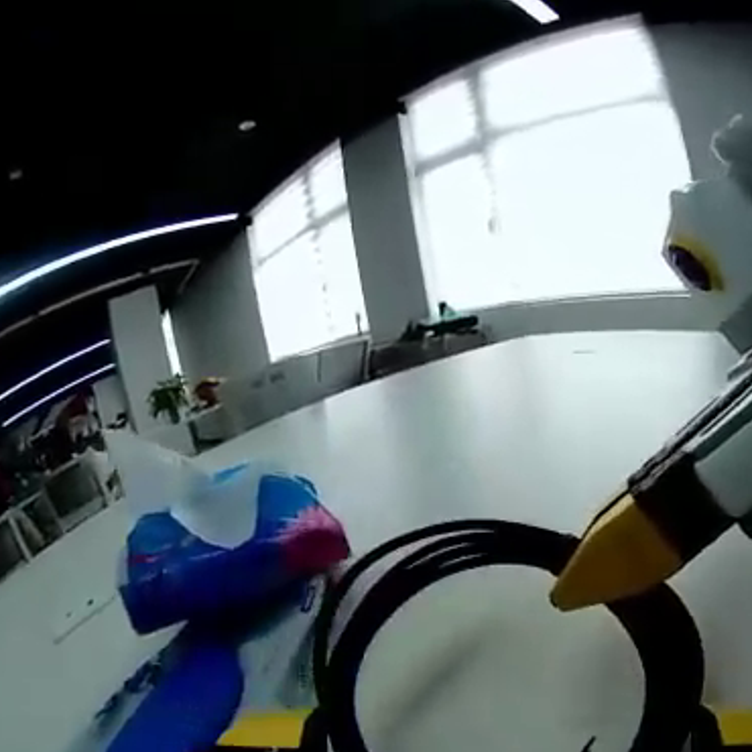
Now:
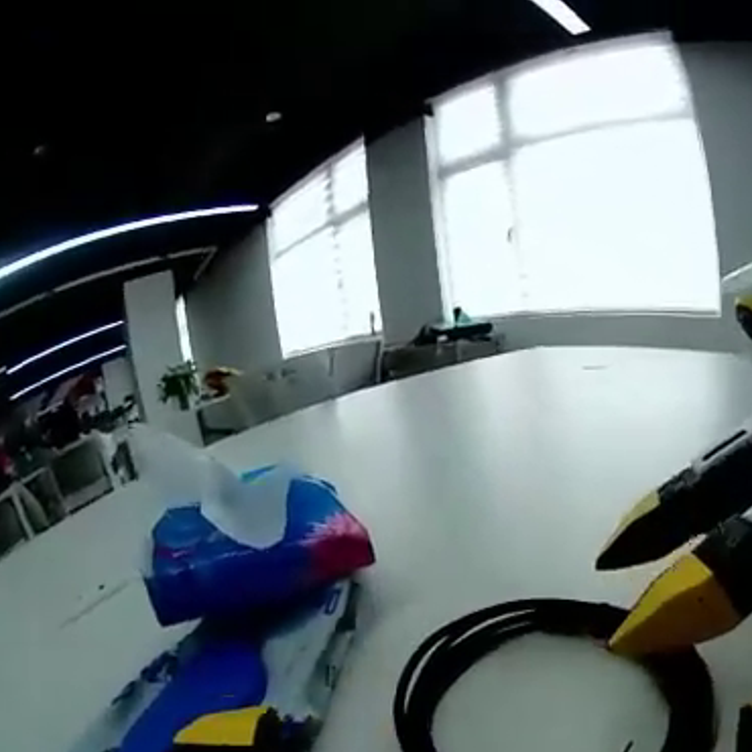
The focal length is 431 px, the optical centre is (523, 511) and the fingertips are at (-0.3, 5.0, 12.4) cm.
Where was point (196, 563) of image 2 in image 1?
[169, 567]
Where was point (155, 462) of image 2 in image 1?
[129, 469]
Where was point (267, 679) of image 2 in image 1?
[243, 682]
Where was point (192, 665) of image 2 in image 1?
[173, 673]
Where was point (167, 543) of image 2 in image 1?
[142, 550]
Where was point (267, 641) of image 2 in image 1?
[243, 643]
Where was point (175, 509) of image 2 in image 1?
[149, 514]
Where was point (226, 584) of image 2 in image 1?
[199, 586]
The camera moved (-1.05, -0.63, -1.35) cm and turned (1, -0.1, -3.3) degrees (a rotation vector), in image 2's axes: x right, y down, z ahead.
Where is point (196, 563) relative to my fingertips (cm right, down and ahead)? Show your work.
Match in image 1: (169, 567)
Lens distortion: too large to triangulate
Depth by eye ≈ 17.9 cm
Right of the camera ≈ -17.3 cm
Down from the camera ≈ 2.8 cm
Offset = (right, down, depth) - fingertips = (-17.3, 2.8, 17.9) - (-0.3, 5.0, 12.4) = (-17.0, -2.2, 5.5) cm
Between the fingers? no
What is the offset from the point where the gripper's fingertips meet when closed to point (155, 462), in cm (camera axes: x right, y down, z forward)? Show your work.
Match in image 1: (129, 469)
Lens distortion: too large to triangulate
Depth by eye ≈ 18.1 cm
Right of the camera ≈ -21.4 cm
Down from the camera ≈ -2.9 cm
Offset = (right, down, depth) - fingertips = (-21.4, -2.9, 18.1) - (-0.3, 5.0, 12.4) = (-21.1, -7.9, 5.7) cm
Between the fingers? no
